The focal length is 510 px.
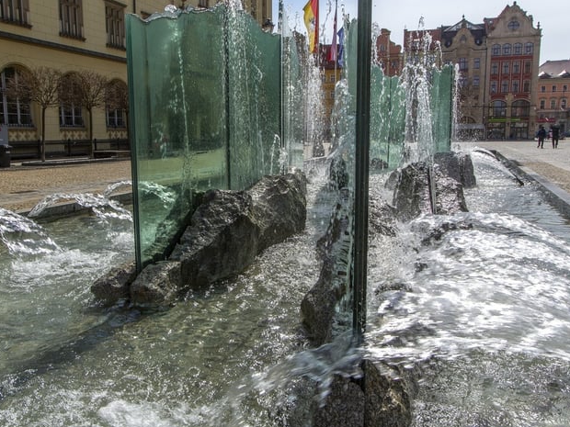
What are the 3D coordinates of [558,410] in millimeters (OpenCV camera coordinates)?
(1179, 852, 2231)

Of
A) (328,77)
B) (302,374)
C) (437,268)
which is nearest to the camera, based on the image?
(302,374)

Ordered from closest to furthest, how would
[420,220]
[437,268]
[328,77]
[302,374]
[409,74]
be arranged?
[302,374]
[437,268]
[420,220]
[409,74]
[328,77]

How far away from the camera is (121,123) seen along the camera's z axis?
27005mm

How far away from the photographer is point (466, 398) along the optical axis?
7.59 feet

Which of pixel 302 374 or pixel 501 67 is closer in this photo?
pixel 302 374

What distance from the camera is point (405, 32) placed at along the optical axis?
67.2 metres

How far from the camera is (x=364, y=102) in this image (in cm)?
218

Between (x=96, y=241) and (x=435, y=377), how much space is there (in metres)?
4.87

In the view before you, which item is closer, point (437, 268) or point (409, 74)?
point (437, 268)

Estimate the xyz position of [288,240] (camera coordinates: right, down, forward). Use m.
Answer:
(0.04, 0.32, 6.09)

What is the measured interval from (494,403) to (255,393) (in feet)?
3.68

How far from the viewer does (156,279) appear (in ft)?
13.3

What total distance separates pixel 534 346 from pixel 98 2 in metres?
26.6

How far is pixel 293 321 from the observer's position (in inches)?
141

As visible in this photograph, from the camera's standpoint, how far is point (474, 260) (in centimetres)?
427

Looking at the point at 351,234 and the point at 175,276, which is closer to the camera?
the point at 351,234

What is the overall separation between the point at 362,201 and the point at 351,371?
75cm

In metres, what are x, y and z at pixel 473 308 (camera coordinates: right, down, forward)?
(1.18, 0.59, 3.21)

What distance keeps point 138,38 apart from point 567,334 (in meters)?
3.65

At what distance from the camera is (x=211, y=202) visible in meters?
4.83

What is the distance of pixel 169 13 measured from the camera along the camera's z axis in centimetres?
453

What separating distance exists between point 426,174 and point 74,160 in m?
16.2
